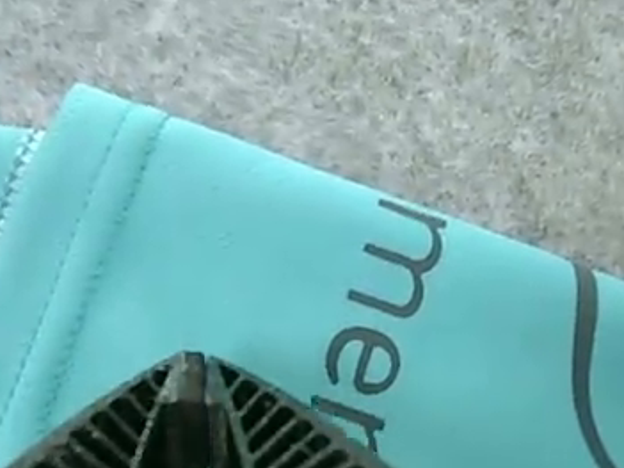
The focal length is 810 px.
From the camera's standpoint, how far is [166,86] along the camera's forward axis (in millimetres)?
154

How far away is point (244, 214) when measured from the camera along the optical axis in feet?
0.46

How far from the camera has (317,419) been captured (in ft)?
0.35

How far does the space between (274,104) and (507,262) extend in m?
0.05

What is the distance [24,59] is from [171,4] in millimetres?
31

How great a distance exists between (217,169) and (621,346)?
0.07 metres

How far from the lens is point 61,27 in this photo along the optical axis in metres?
0.15

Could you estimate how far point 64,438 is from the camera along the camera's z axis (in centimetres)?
10.1

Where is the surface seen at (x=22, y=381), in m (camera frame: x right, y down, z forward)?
(-0.047, 0.024, 0.127)

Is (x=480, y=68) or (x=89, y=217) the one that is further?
(x=480, y=68)

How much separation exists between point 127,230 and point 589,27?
0.10 meters

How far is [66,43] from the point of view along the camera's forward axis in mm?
153

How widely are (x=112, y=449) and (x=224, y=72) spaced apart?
81 millimetres

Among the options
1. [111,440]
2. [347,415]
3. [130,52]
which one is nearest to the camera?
[111,440]

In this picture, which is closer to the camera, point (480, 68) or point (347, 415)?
point (347, 415)

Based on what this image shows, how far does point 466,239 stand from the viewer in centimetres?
14.3

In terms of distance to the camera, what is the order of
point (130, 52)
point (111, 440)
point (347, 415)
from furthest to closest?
point (130, 52) → point (347, 415) → point (111, 440)

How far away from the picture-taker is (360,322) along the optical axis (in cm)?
13.8

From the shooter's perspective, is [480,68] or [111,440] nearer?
[111,440]

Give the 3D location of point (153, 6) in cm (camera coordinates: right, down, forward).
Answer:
(-3.1, -4.5, 15.8)

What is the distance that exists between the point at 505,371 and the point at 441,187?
37 mm

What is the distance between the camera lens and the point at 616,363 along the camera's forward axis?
0.460ft

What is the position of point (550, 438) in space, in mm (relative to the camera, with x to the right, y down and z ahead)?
(39, 34, 136)
